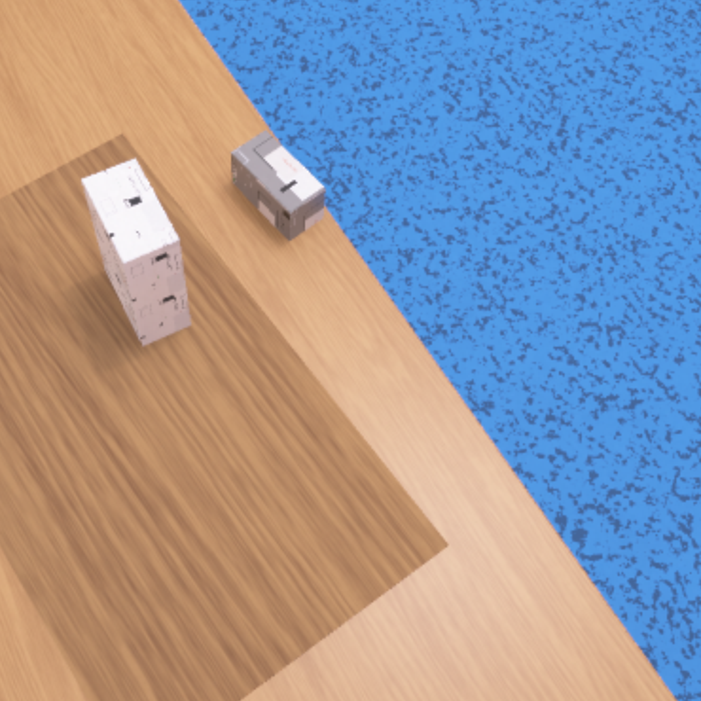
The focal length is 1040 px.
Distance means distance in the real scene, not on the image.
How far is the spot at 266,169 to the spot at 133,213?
6.0 inches
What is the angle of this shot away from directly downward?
26 deg
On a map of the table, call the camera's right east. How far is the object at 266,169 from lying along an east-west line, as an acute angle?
49 deg
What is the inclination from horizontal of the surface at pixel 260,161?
1 deg
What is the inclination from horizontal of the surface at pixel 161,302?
90 deg
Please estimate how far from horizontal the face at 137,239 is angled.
0 deg
